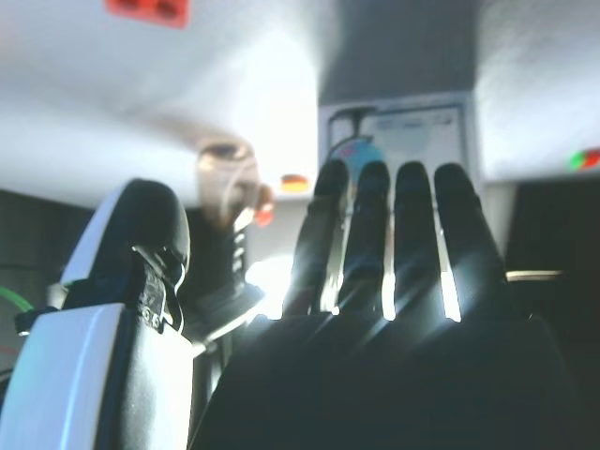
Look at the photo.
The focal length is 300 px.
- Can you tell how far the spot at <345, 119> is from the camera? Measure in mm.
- Roughly 281 millimetres
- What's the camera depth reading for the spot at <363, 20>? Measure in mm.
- Roughly 188 millimetres
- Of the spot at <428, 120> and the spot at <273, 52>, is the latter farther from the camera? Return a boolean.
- False
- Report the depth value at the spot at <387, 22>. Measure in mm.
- Roughly 190 millimetres
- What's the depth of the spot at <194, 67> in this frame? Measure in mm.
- Roughly 229 millimetres
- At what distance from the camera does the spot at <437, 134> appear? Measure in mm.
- Roughly 261 millimetres
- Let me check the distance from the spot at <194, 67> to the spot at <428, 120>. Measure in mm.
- Roughly 203 millimetres
